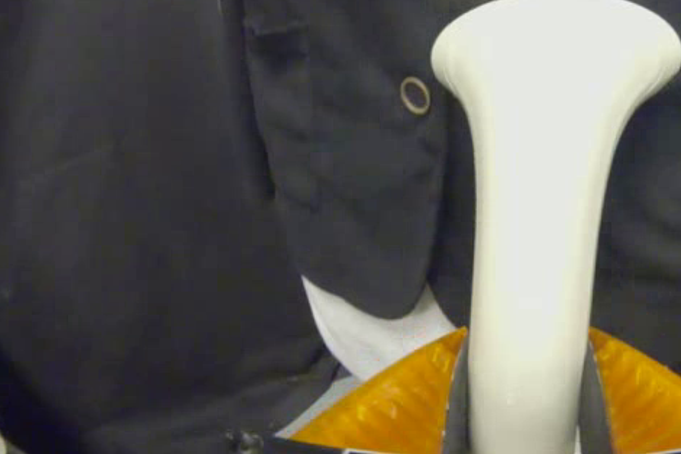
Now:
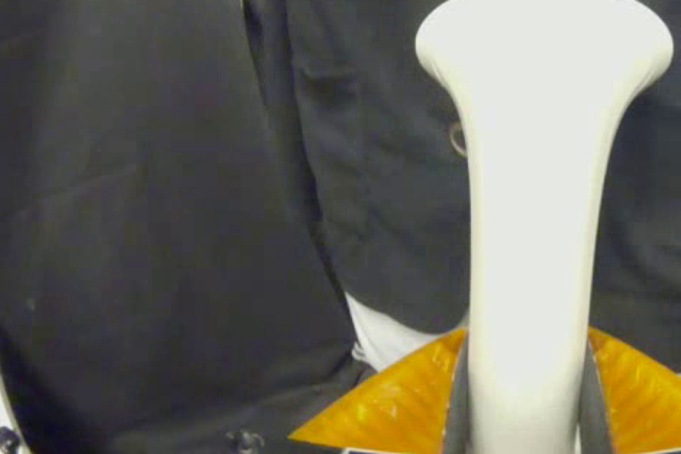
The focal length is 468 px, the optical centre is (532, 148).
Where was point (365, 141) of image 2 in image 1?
[313, 104]
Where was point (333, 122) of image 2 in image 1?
[283, 83]
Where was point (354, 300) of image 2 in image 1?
[309, 283]
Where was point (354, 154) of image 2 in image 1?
[302, 119]
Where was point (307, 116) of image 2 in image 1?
[257, 79]
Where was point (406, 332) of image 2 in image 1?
[363, 318]
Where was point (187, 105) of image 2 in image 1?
[161, 86]
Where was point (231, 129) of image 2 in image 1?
[204, 111]
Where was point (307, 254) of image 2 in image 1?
[283, 240]
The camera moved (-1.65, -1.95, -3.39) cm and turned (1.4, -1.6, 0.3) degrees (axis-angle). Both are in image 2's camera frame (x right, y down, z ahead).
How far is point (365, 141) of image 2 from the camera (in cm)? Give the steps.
In image 1: (313, 104)
Lens distortion: too large to triangulate
Depth ≈ 32.1 cm
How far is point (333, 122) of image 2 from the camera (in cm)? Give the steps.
In image 1: (283, 83)
Lens distortion: too large to triangulate
Depth ≈ 32.8 cm
